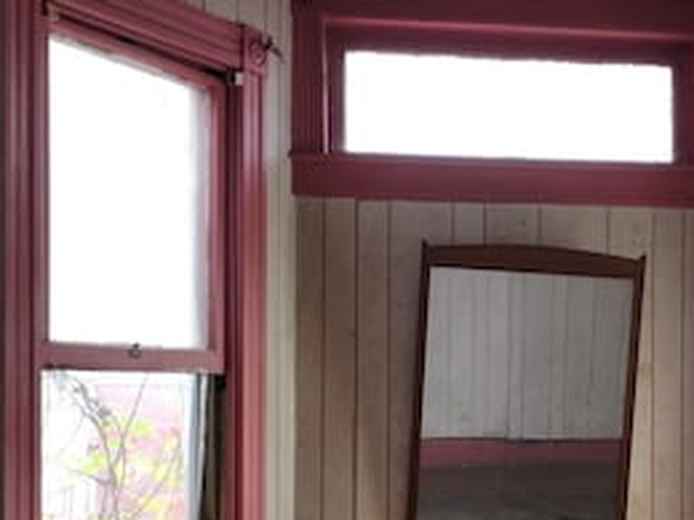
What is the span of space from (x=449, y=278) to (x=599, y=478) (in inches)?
30.2

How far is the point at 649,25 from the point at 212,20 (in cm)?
134

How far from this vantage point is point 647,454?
134 inches

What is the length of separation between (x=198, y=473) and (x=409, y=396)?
68 centimetres

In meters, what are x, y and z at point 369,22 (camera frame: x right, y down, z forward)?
(0.08, -0.71, 3.59)

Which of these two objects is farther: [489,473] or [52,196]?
[489,473]

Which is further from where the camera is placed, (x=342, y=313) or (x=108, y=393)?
(x=342, y=313)

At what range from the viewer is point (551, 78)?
3.59 metres

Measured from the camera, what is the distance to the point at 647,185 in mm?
3476

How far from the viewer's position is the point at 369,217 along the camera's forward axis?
11.5 ft

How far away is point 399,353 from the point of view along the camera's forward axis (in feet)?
11.4

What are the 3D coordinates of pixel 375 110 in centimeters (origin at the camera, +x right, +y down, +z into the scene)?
(10, -45, 359)

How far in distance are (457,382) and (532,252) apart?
0.46 meters

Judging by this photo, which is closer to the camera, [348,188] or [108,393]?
[108,393]

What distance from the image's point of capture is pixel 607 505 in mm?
3361

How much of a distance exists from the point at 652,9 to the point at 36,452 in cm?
226

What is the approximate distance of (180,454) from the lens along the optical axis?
10.2 ft

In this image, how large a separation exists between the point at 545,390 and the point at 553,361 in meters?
0.09

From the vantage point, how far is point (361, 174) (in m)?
3.51

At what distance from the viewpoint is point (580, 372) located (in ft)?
11.1

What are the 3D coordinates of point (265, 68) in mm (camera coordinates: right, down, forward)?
(-223, -545, 3435)
